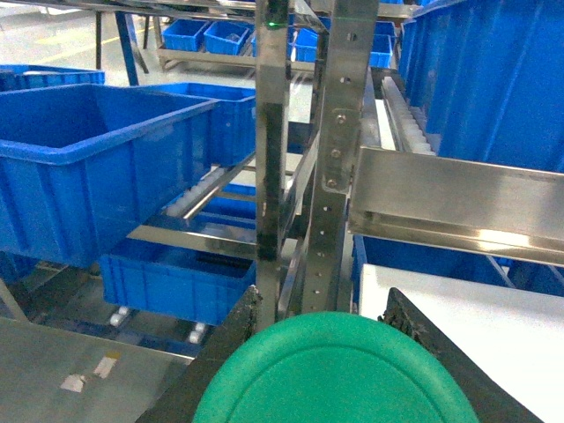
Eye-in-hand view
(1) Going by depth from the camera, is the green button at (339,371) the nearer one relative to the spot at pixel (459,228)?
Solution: Yes
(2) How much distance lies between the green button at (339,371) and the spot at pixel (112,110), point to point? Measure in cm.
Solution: About 96.0 centimeters
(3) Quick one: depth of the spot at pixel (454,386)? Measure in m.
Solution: About 0.063 meters
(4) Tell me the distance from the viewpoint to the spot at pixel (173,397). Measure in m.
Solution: About 0.061 meters
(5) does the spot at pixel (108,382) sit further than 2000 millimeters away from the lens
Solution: No
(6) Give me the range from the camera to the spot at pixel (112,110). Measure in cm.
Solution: About 86.5 centimeters
